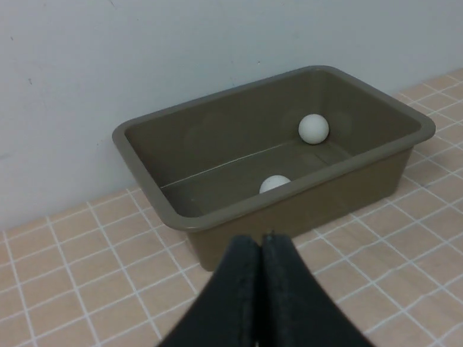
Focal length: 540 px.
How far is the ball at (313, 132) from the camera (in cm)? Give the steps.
Real size ≈ 3.9 cm
Edge pixels: (313, 114), (313, 144)
Apparent size = 144 − 114 = 30 px
Depth = focal length × real size / apparent size = 540 × 3.9 / 30 = 70.2 cm
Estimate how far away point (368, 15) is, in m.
0.743
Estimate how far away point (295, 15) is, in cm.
68.7
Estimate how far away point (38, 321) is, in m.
0.497
